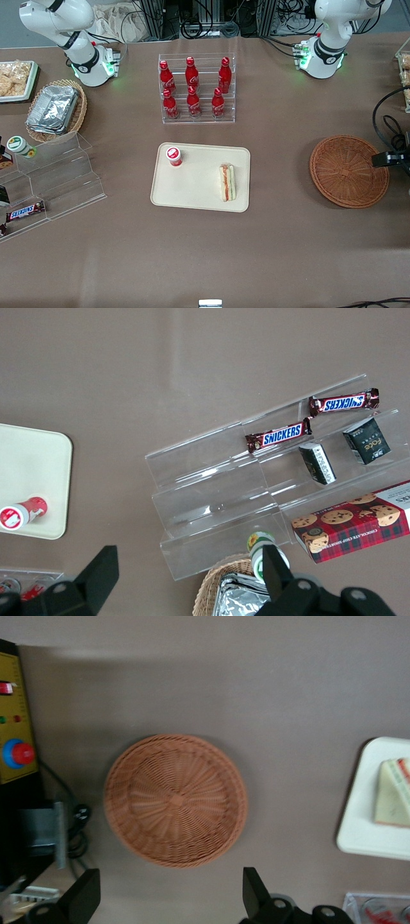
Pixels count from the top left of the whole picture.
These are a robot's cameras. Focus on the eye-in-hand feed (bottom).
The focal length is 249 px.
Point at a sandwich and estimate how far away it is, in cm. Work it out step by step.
Position in the image: (394, 802)
Opposite edges: (391, 758), (391, 825)
Size in the image = 825 - 758 = 67 px
Actual size ≈ 14.4 cm
Depth = focal length * actual size / size in the image = 249 * 14.4 / 67 = 53.5 cm
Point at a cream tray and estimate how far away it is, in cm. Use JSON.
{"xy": [365, 822], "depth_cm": 55.5}
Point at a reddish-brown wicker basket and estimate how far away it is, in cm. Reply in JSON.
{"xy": [177, 799], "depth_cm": 53.8}
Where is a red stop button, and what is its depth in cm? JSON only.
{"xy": [15, 751], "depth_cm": 46.2}
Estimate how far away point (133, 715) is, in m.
0.515
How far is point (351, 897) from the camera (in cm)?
61.0
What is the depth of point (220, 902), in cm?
63.1
